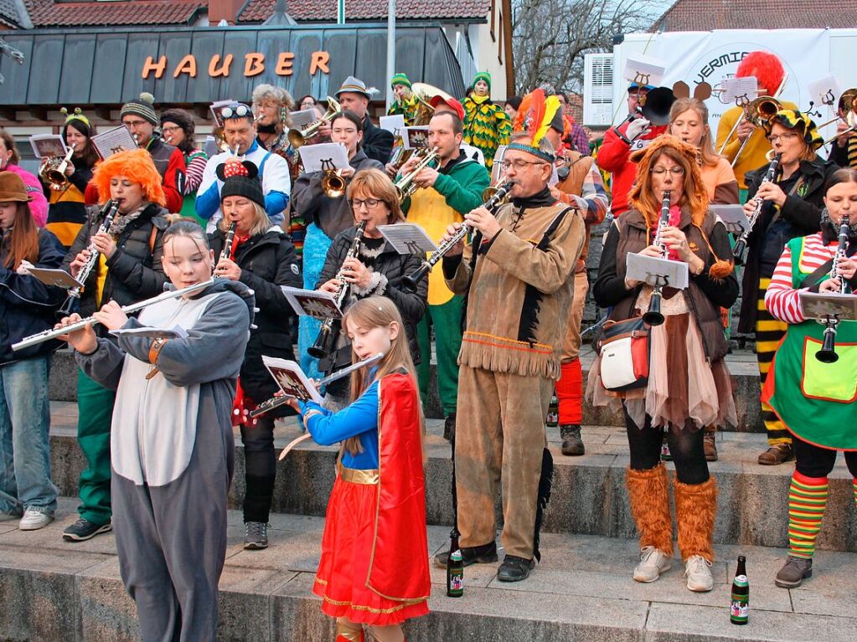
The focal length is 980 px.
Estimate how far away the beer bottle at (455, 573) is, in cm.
432.4
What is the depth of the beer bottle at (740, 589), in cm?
394.7
